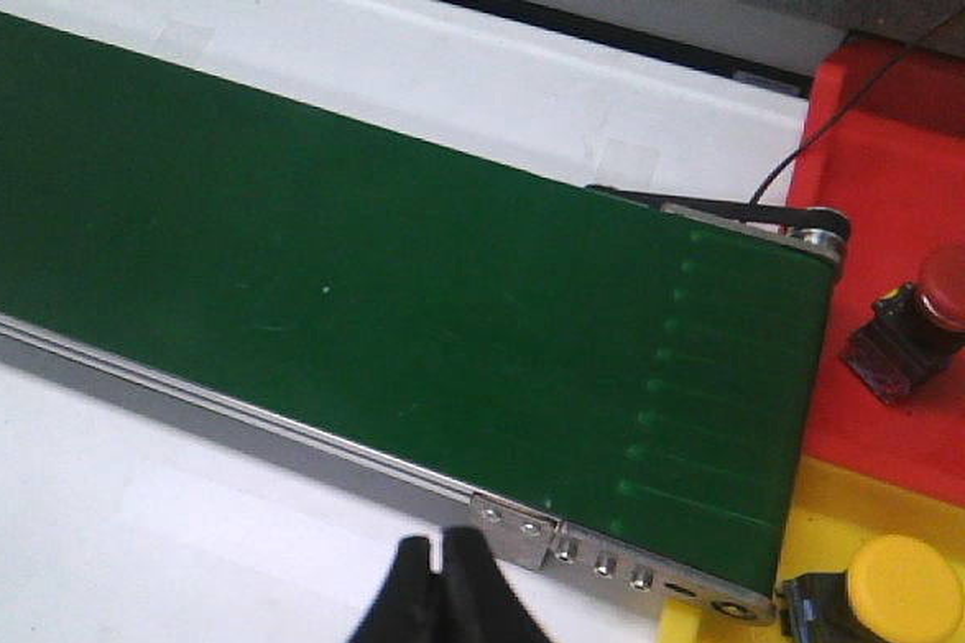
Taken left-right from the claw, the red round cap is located 201mm right.
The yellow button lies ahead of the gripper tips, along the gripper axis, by 128mm.
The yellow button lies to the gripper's right.
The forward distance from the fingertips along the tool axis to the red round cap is 216mm.
